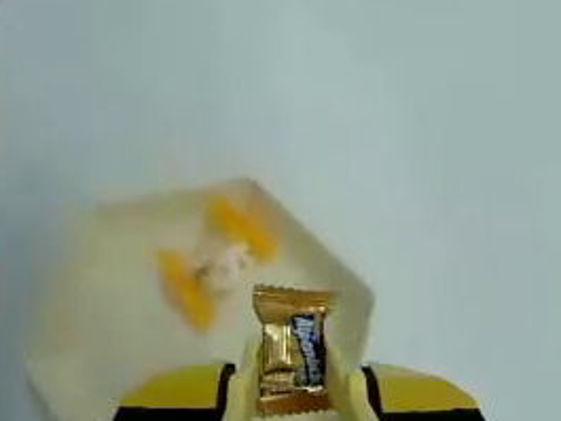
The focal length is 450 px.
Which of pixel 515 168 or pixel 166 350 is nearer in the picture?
pixel 166 350

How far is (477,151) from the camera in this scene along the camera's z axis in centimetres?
35.7

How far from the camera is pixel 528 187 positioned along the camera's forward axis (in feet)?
1.123

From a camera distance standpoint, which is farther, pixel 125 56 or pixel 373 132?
pixel 125 56

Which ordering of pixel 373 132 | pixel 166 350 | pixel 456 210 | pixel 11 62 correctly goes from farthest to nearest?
pixel 11 62 → pixel 373 132 → pixel 456 210 → pixel 166 350

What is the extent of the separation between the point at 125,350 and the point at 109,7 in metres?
0.363

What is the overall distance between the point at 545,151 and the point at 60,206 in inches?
16.62

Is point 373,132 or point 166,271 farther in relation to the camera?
point 373,132

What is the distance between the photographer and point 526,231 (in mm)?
323

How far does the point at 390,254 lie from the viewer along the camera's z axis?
0.313 meters

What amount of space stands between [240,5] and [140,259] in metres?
0.288

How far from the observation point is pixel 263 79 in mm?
385

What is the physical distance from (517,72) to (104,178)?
411 millimetres

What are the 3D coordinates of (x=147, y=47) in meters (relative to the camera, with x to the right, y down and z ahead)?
(-0.132, -0.156, 0.402)

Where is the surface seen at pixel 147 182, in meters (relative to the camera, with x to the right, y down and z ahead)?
(-0.102, -0.020, 0.333)

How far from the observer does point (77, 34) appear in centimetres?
41.1

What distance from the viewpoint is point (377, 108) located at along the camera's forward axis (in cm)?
37.4

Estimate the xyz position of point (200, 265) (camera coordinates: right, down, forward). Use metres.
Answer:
(-0.051, 0.035, 0.281)

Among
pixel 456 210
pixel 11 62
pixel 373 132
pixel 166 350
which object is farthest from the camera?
pixel 11 62

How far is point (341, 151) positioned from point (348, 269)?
11.6 centimetres

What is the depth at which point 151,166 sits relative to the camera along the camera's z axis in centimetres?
34.1

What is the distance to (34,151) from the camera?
0.344 meters

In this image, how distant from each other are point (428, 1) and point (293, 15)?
16.5 centimetres
